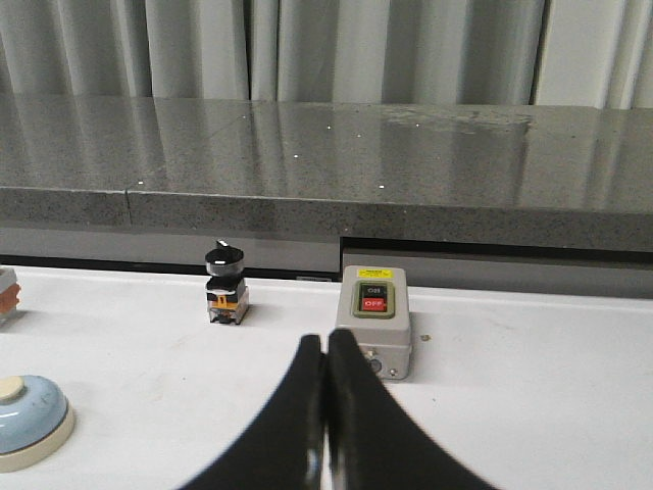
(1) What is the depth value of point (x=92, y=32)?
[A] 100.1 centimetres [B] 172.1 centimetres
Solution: [A] 100.1 centimetres
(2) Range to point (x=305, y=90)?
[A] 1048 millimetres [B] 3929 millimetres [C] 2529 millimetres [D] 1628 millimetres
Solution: [A] 1048 millimetres
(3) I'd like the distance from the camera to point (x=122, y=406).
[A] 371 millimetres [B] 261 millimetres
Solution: [A] 371 millimetres
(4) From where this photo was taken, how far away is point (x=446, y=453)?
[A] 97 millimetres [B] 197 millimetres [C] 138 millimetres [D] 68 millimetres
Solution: [D] 68 millimetres
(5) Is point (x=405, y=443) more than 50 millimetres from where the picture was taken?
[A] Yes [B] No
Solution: [A] Yes
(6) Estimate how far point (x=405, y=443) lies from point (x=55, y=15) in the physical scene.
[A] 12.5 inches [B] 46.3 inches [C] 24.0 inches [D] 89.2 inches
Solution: [B] 46.3 inches
